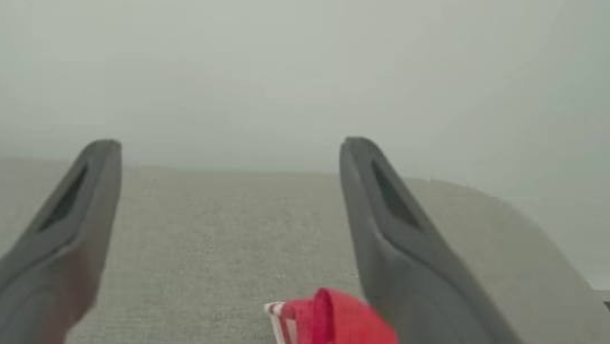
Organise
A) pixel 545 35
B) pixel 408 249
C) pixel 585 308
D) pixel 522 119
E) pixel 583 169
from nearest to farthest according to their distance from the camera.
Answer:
pixel 408 249 → pixel 585 308 → pixel 545 35 → pixel 522 119 → pixel 583 169

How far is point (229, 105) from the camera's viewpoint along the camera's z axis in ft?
1.865

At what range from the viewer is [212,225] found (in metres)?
0.374

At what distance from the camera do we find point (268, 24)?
52.5 centimetres

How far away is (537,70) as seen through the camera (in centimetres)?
60.3

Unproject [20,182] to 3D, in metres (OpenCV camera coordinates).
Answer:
(-0.202, 0.009, 0.380)

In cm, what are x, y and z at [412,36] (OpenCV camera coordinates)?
(10.8, -13.6, 55.8)

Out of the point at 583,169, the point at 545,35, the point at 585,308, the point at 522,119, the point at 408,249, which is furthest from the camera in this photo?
the point at 583,169

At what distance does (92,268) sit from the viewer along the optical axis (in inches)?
3.38

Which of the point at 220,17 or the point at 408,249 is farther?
the point at 220,17

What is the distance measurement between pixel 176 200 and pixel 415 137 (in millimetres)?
324

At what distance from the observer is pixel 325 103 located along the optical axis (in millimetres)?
585

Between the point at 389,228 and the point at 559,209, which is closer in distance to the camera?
the point at 389,228

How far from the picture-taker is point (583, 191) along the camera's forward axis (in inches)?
28.06

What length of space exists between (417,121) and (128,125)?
31.1 cm

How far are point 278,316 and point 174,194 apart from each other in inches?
5.23

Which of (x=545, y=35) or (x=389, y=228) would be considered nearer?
(x=389, y=228)

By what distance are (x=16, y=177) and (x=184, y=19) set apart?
0.709 ft

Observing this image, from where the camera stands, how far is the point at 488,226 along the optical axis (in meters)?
0.456

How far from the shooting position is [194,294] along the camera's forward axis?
31.6 centimetres

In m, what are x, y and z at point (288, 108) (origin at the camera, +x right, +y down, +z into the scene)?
(-0.017, -0.067, 0.581)

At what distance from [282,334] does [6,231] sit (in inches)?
7.03

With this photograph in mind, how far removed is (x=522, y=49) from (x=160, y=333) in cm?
47.0
